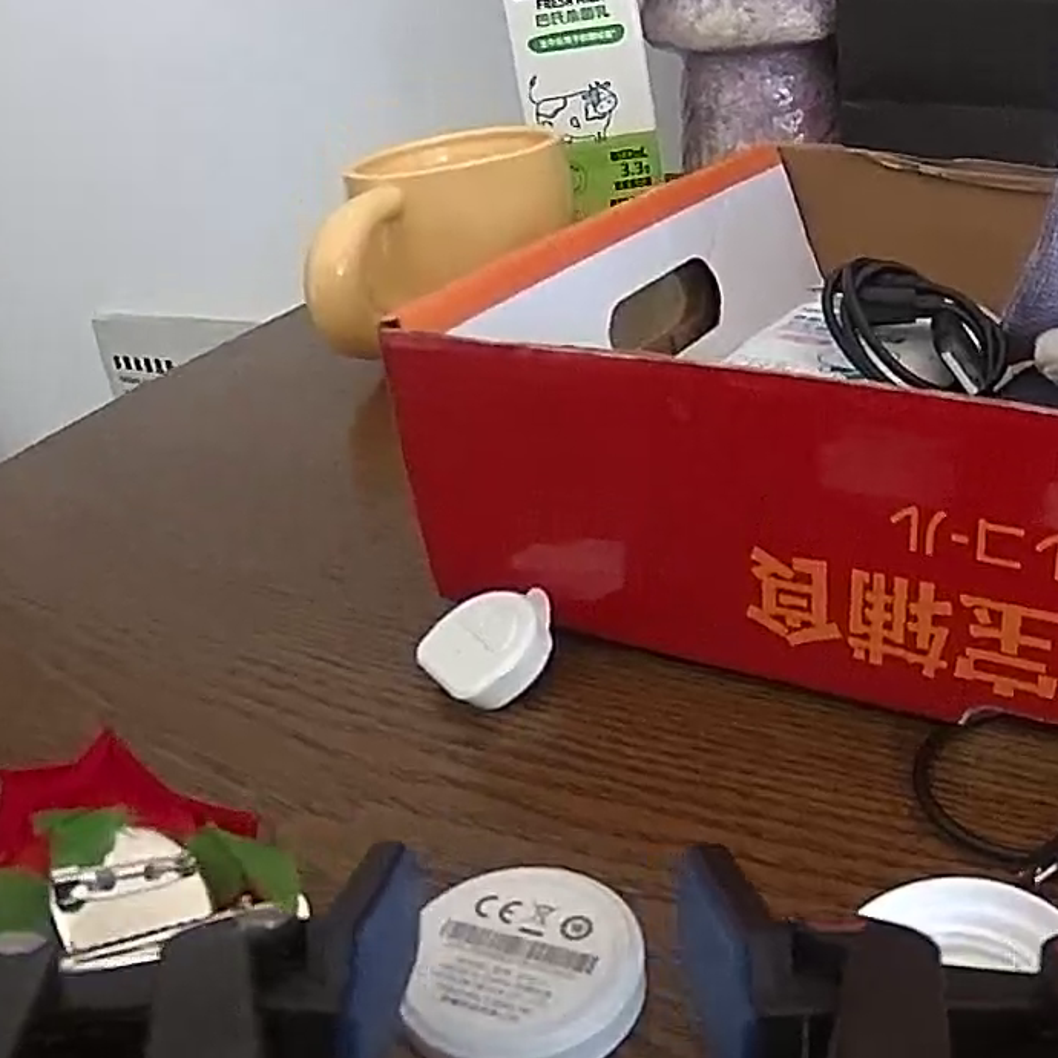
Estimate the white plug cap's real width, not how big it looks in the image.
approximately 3.2 cm
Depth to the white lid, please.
approximately 16.0 cm
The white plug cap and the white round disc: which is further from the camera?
the white plug cap
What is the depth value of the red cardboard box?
approximately 18.8 cm
